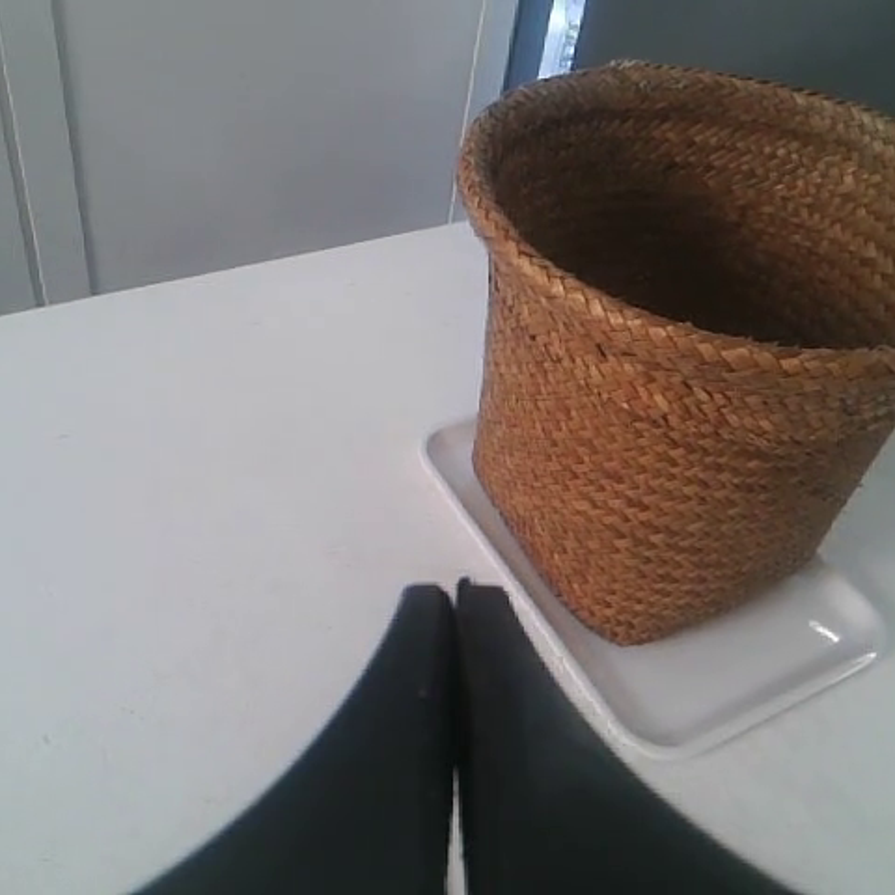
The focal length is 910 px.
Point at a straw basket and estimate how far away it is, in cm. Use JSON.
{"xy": [739, 269], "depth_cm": 56.8}
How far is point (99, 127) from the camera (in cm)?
101.9
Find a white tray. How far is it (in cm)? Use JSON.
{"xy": [674, 698], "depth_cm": 48.2}
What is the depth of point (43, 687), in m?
0.447
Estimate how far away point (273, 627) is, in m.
0.490
